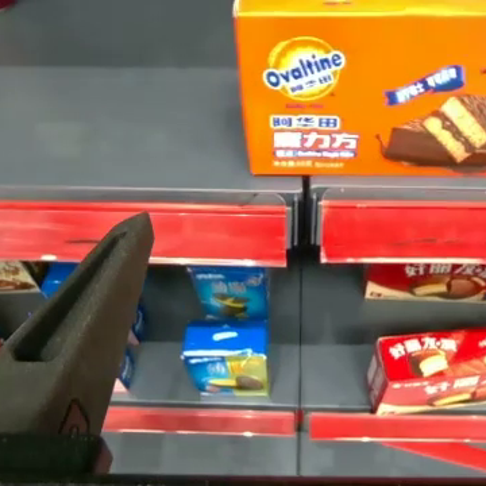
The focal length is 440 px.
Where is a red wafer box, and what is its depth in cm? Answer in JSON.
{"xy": [450, 369], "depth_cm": 52.5}
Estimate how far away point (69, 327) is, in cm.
8.3
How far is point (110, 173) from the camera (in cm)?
28.7
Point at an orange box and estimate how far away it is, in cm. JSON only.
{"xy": [398, 87], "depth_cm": 23.6}
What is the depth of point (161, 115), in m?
0.325
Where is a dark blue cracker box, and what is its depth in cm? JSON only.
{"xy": [224, 344], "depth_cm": 52.8}
